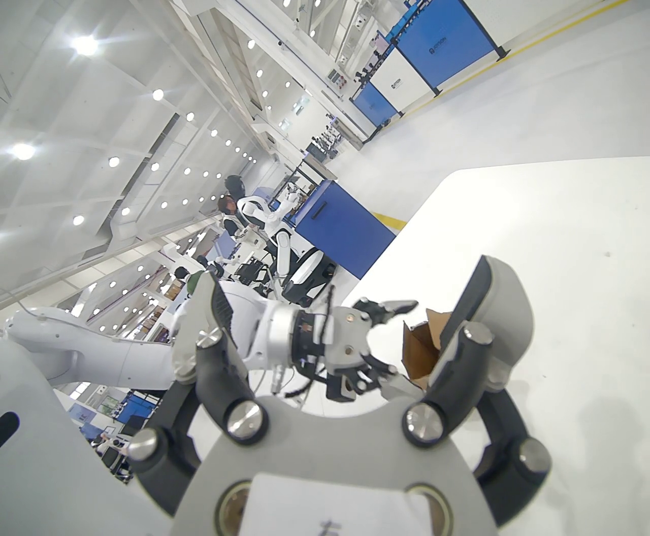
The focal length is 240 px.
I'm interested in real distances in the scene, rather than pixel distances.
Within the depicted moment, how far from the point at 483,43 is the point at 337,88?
2.66 metres

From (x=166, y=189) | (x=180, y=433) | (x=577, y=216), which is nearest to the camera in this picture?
(x=180, y=433)

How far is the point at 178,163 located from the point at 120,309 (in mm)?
3663

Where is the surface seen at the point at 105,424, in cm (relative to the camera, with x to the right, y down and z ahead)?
(-357.2, 259.9, 336.6)

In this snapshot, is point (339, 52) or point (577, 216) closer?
point (577, 216)

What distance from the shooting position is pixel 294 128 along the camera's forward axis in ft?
20.04

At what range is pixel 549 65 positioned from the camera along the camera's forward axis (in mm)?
1965

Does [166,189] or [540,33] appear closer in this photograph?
[540,33]

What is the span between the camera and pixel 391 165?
3656mm

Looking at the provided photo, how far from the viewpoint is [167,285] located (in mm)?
5782

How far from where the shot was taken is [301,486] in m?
0.05

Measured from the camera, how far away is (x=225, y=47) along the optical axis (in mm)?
4433

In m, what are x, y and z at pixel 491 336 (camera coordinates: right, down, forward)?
(0.045, 0.023, 0.069)

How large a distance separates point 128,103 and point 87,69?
90.3 cm

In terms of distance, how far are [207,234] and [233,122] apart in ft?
9.69

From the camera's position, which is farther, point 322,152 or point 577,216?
point 322,152

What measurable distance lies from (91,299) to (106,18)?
5.08 m

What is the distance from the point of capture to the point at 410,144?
3.61m

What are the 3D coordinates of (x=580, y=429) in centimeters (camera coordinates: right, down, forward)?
(25.5, 17.9, 23.3)

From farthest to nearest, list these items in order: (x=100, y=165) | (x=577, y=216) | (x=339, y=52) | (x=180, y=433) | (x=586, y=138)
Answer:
(x=339, y=52) > (x=100, y=165) > (x=586, y=138) > (x=577, y=216) > (x=180, y=433)

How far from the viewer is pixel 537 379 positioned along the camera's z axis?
0.29m

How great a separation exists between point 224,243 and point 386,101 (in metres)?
4.52

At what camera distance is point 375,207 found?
3.10 meters
